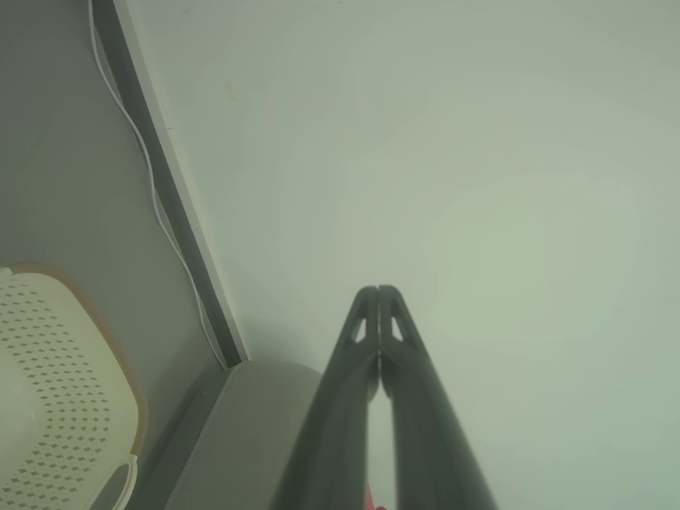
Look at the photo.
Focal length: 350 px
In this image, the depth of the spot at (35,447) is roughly 46.7 cm.
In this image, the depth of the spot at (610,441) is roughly 91.1 cm.
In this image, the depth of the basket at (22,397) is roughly 46.7 cm.
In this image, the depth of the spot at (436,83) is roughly 59.5 cm.
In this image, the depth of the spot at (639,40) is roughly 49.9 cm.
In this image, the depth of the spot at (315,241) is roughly 78.8 cm.
